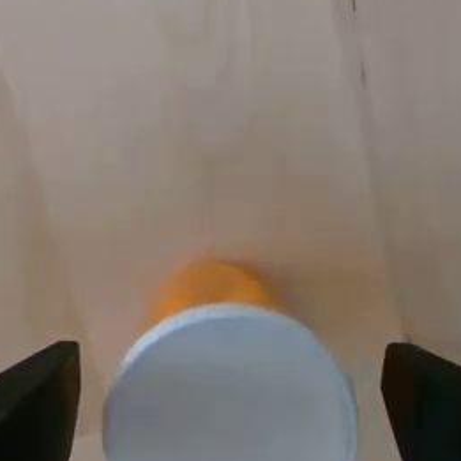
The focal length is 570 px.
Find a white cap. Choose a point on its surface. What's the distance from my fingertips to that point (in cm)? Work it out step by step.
Where the fingertips would meet: at (244, 371), depth ~ 11.0 cm
White cap: at (232, 405), depth ~ 10.1 cm
Forward = object depth - fingertip depth = 10.1 - 11.0 = -0.9 cm
Right of the fingertips ~ -0.3 cm
Down from the fingertips ~ 0.5 cm
Total distance = sqrt(forward**2 + right**2 + down**2) = sqrt((-0.9)**2 + (-0.3)**2 + 0.5**2) = 1.1 cm
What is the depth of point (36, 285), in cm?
16.8
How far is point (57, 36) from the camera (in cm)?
15.4
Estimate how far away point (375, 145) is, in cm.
16.1
